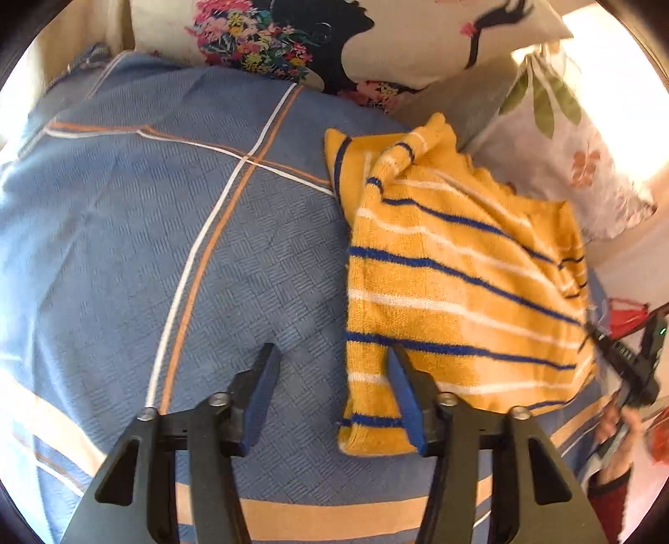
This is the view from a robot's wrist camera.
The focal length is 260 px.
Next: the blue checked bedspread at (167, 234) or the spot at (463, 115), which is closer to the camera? the blue checked bedspread at (167, 234)
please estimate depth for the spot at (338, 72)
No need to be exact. 183 mm
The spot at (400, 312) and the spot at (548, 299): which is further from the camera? the spot at (548, 299)
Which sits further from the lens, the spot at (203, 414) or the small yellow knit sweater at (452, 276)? the small yellow knit sweater at (452, 276)
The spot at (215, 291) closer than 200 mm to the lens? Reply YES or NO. YES
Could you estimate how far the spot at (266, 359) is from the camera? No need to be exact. 101 mm
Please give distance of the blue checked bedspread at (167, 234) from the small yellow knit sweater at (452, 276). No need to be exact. 158 mm
